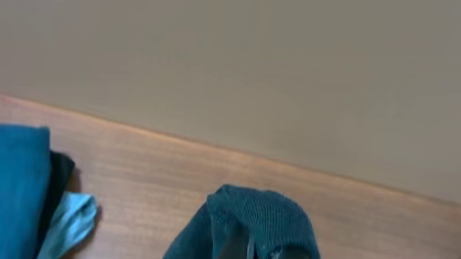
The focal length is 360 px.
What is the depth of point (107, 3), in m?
0.46
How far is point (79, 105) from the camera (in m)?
0.60
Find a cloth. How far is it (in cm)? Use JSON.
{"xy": [75, 213], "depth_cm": 46.1}
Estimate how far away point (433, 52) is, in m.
0.46
